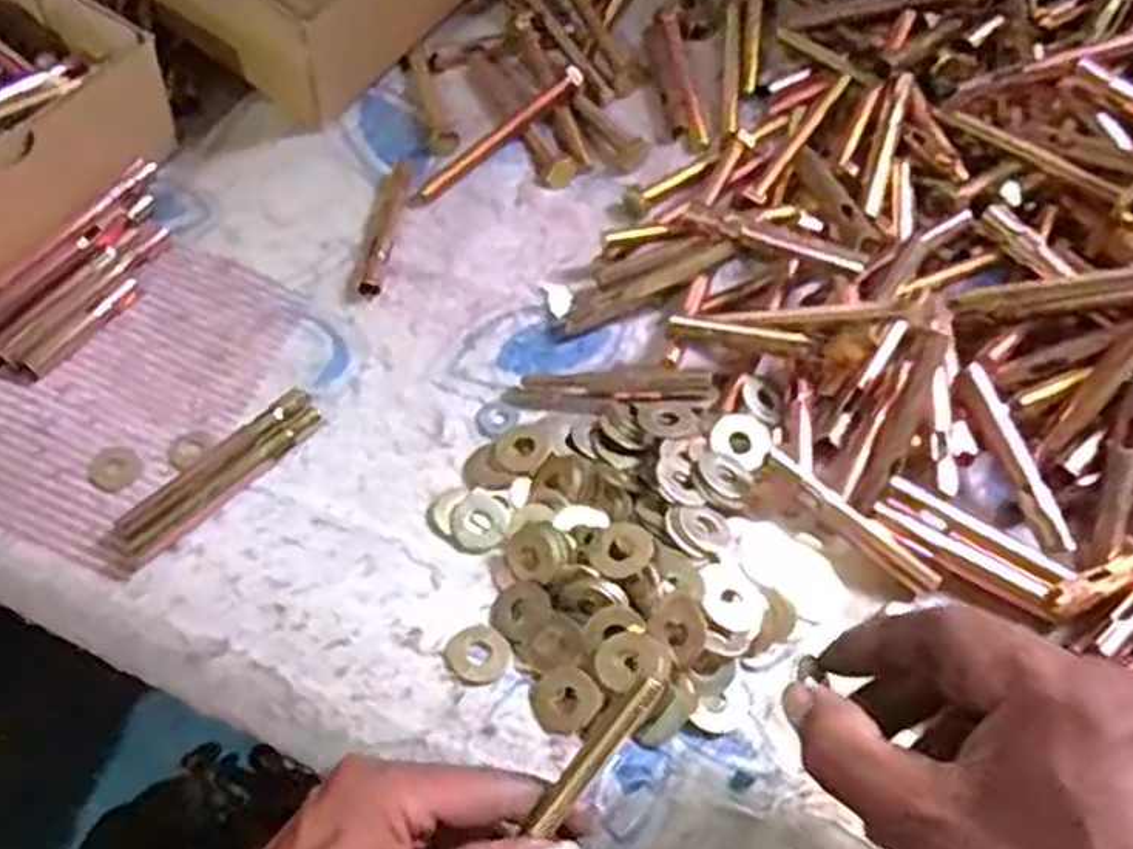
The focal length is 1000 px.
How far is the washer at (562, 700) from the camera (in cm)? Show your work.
Opposite edges: (529, 700), (605, 700)
Physical size ≈ 3.0 cm
Apparent size = 605 - 529 = 76 px
Distance from the camera = focal length * physical size / apparent size = 1000 * 3.0 / 76 = 39.5 cm
